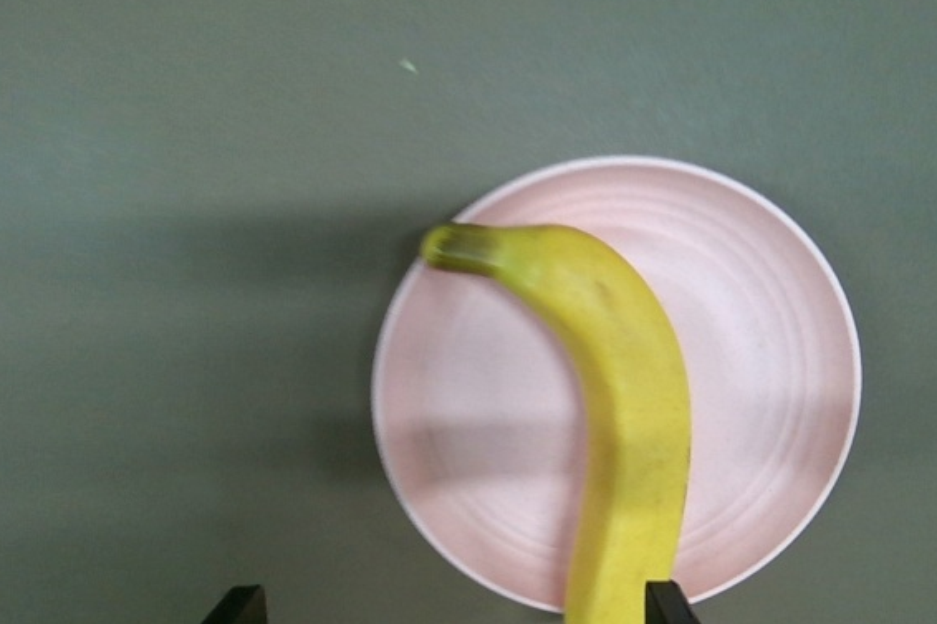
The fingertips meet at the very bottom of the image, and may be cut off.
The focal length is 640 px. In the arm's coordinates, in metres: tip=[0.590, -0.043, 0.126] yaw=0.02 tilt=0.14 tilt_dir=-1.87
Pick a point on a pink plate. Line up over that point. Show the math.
Pink plate: at (479, 408)
Spot straight below the gripper: (484, 426)
Error right in the picture: about -0.002 m
Error up in the picture: about 0.009 m
Picture right, in the arm's axes = (cos(yaw), sin(yaw)) = (cos(0.02), sin(0.02)) = (1.000, 0.020)
Picture up, in the arm's axes = (-sin(yaw), cos(yaw)) = (-0.020, 1.000)
Move = error right * picture right + error up * picture up = -0.002 * (1.000, 0.020) + 0.009 * (-0.020, 1.000) = (-0.002, 0.009) m
New position = tip + move = (0.590, -0.043) + (-0.002, 0.009) = (0.588, -0.034) m
Distance to move = sqrt((-0.002)^2 + 0.009^2) = 0.009 m
Lined up to begin with (within 0.02 m)? 0.009 < 0.02, so yes
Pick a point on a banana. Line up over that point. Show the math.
Banana: at (585, 292)
Spot straight below the gripper: (484, 426)
Error right in the picture: about 0.040 m
Error up in the picture: about 0.064 m
Picture right, in the arm's axes = (cos(yaw), sin(yaw)) = (cos(0.02), sin(0.02)) = (1.000, 0.020)
Picture up, in the arm's axes = (-sin(yaw), cos(yaw)) = (-0.020, 1.000)
Move = error right * picture right + error up * picture up = 0.040 * (1.000, 0.020) + 0.064 * (-0.020, 1.000) = (0.039, 0.065) m
New position = tip + move = (0.590, -0.043) + (0.039, 0.065) = (0.629, 0.022) m
Distance to move = sqrt(0.039^2 + 0.065^2) = 0.076 m
Lined up to begin with (within 0.02 m)? 0.076 >= 0.02, so no
